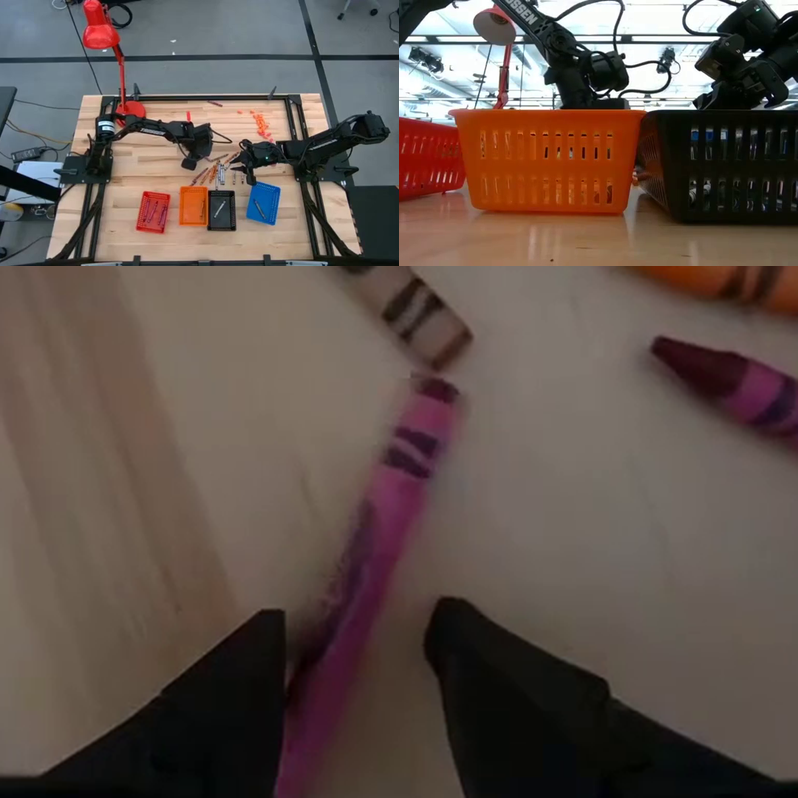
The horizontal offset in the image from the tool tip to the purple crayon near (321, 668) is 0.4 inches to the left.
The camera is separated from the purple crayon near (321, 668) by 4.0 inches.
